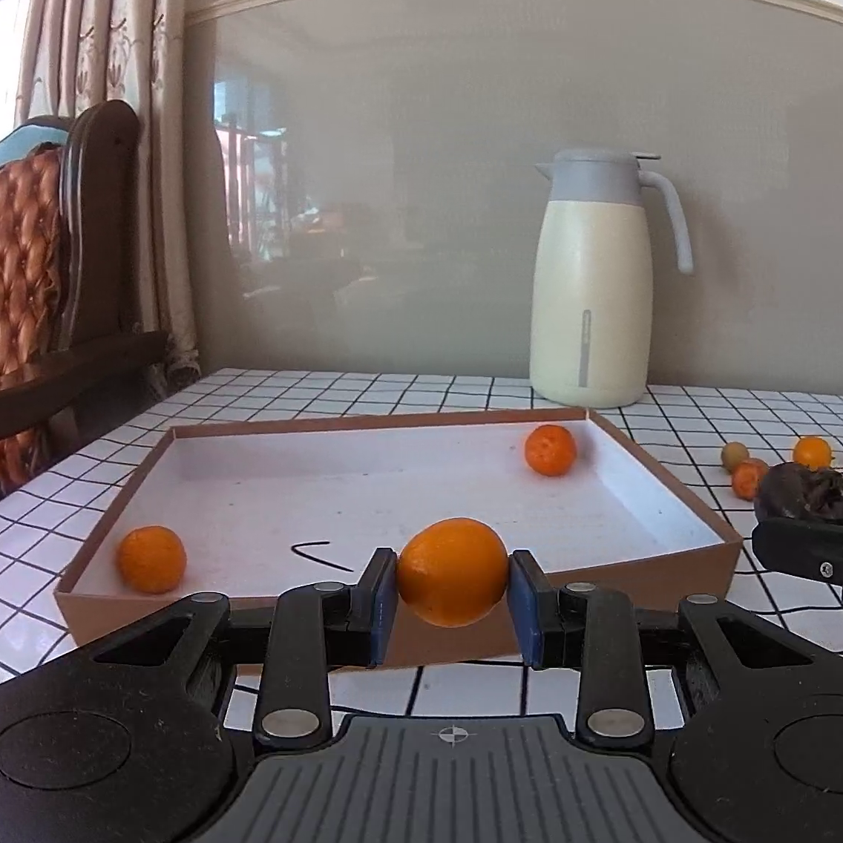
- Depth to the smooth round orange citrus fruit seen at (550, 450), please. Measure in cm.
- 40cm.
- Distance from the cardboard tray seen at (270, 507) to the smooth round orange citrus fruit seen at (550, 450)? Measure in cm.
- 20cm.
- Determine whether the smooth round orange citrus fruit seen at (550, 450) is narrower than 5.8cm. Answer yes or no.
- Yes.
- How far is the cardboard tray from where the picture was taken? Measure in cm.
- 36cm.
